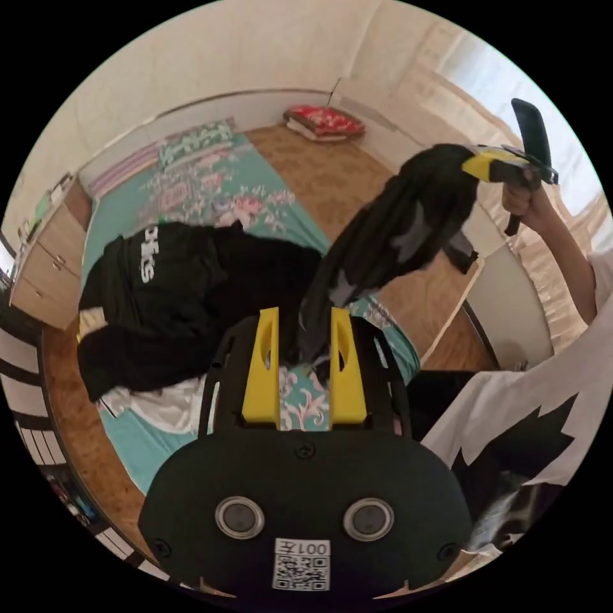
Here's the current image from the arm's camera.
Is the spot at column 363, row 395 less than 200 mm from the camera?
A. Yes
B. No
A.
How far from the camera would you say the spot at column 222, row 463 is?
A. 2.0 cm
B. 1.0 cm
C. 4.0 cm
C.
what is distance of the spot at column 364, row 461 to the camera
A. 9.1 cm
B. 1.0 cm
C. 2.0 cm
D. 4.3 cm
D.
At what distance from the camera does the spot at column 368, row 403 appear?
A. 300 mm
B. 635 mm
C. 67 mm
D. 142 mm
C.
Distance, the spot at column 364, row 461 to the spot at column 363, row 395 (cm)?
3.0 cm.
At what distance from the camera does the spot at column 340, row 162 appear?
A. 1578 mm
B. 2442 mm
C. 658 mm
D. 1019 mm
D.
